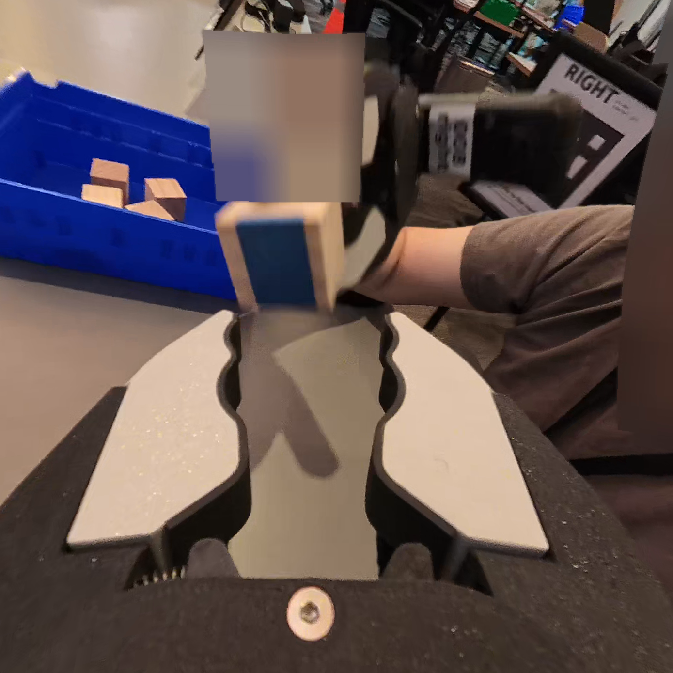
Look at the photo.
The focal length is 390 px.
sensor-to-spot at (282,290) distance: 0.149 m
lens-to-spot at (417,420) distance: 0.085 m
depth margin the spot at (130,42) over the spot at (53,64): 0.173 m
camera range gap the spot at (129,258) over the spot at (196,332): 0.288 m
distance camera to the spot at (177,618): 0.047 m
